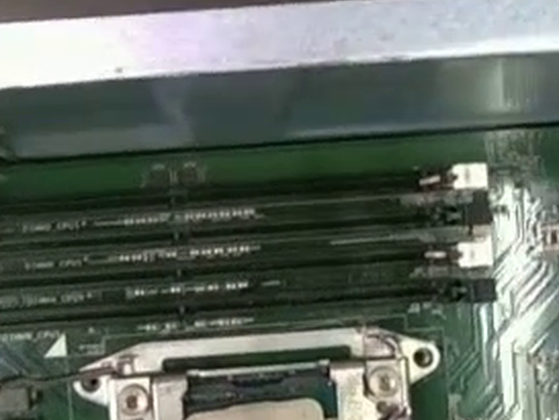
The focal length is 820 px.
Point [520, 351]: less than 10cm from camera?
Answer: No
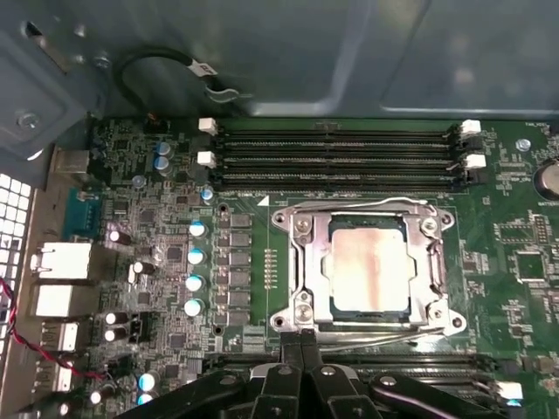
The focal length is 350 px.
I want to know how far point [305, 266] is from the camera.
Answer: The camera is 18.4cm from point [305, 266].
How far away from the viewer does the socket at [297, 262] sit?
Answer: Close to 18.6cm.
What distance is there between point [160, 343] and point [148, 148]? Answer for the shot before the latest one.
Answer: Estimated: 5.4cm.
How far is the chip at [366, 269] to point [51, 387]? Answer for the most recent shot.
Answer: Roughly 16.2cm in a straight line.
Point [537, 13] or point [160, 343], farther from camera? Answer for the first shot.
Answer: Point [160, 343] is deeper.
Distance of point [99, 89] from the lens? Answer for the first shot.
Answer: Close to 8.6cm.
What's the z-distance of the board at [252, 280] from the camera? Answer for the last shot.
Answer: 18.7cm, roughly.
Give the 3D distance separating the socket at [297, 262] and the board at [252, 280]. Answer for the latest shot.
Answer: roughly 2.6cm
